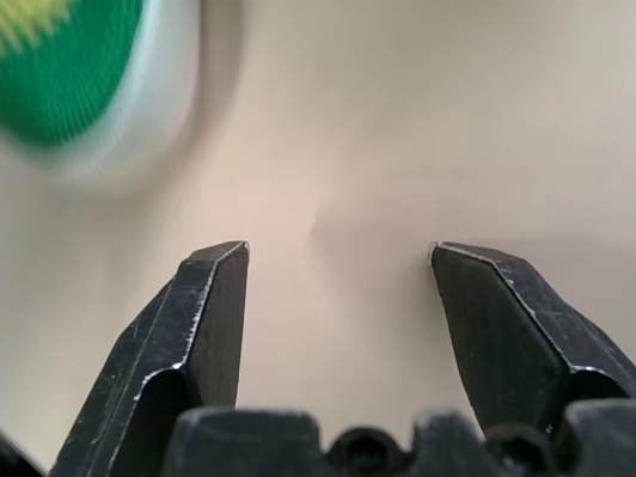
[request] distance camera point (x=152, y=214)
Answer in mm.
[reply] Somewhere near 146 millimetres.
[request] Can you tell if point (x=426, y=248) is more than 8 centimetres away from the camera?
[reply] Yes.
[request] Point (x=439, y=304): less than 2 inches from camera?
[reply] No.
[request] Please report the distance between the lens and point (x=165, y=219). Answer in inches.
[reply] I'd estimate 5.7 inches.
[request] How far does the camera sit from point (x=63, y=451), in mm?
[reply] Approximately 54 millimetres.
